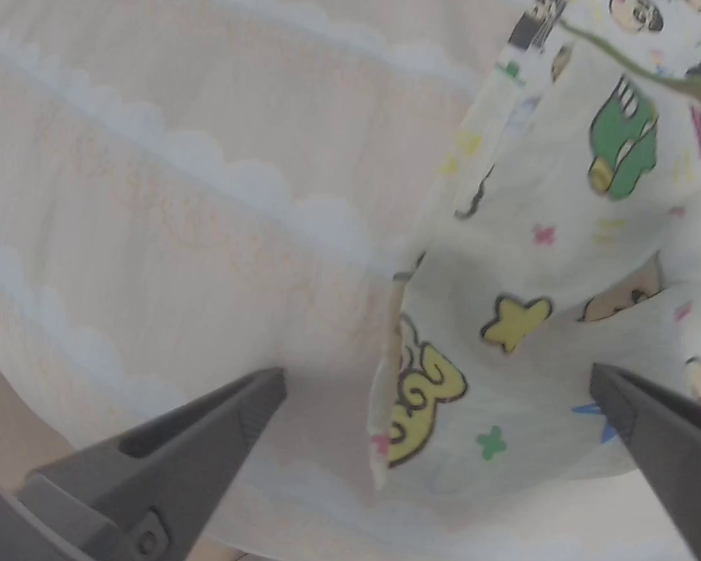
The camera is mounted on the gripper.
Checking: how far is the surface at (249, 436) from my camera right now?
approx. 0.086 m
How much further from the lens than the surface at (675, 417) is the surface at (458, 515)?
approx. 0.049 m
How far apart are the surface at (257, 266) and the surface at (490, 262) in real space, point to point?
approx. 0.073 m
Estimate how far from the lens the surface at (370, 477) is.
approx. 0.102 m
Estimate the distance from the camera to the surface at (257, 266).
approx. 0.107 m
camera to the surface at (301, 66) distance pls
approx. 0.114 m
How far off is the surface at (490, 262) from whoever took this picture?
approx. 0.097 m
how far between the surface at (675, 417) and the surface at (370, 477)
approx. 0.087 m
